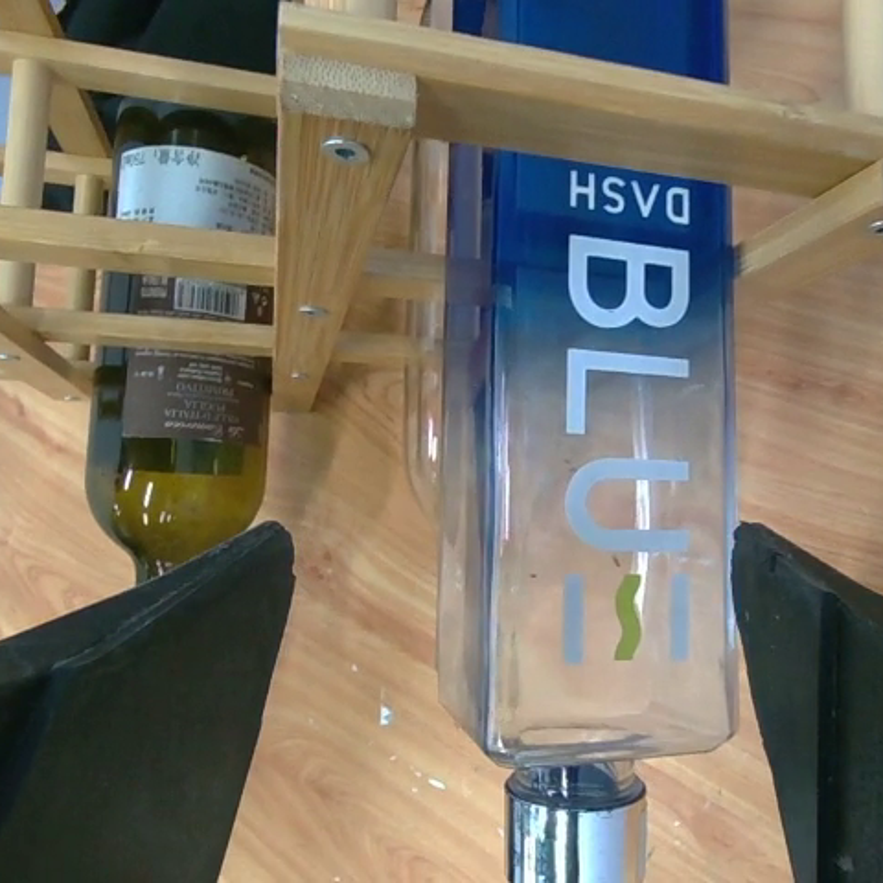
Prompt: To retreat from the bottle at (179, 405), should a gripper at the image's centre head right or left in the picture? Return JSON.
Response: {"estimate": "right"}

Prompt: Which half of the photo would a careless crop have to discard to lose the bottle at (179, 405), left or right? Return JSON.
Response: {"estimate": "left"}

